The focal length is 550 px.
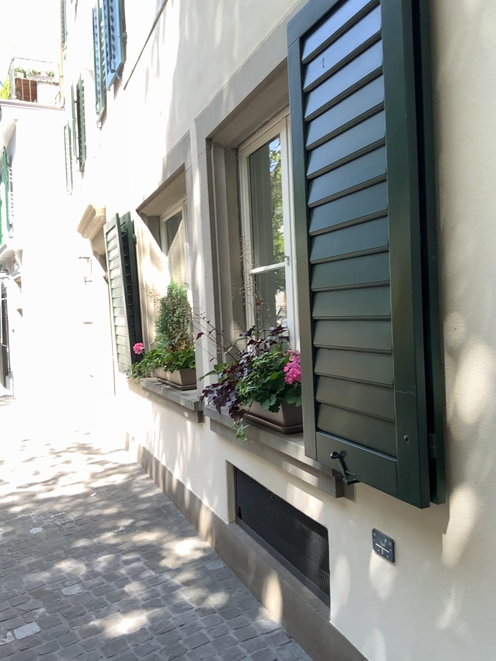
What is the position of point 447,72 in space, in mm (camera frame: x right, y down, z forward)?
(505, -654, 1407)

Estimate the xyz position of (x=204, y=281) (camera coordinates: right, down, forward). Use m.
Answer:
(-0.26, -0.28, 3.24)

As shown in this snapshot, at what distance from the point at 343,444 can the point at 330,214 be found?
0.73m

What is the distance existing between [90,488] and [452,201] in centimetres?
421

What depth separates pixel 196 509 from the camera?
146 inches

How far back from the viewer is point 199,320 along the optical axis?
3.35 meters

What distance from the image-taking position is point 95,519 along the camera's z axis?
4.00m

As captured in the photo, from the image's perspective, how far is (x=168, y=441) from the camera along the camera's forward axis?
4312 mm

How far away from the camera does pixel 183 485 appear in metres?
3.93

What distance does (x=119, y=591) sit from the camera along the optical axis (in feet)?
9.57

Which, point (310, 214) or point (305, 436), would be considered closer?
point (310, 214)

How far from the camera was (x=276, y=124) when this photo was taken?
265cm

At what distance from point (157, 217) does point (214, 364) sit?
2.30m

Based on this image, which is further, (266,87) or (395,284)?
(266,87)

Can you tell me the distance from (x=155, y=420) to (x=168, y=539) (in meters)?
1.46

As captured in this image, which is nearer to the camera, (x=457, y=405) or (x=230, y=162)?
(x=457, y=405)

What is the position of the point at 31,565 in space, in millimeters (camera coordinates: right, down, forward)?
(-1313, 1427, 3322)

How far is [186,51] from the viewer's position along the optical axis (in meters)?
3.35

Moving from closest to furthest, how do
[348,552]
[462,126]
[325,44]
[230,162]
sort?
1. [462,126]
2. [325,44]
3. [348,552]
4. [230,162]

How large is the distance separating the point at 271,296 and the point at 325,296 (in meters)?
1.26

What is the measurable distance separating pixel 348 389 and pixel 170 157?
2543 millimetres

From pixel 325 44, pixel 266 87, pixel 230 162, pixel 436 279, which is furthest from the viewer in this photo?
pixel 230 162

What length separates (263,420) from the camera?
7.59ft
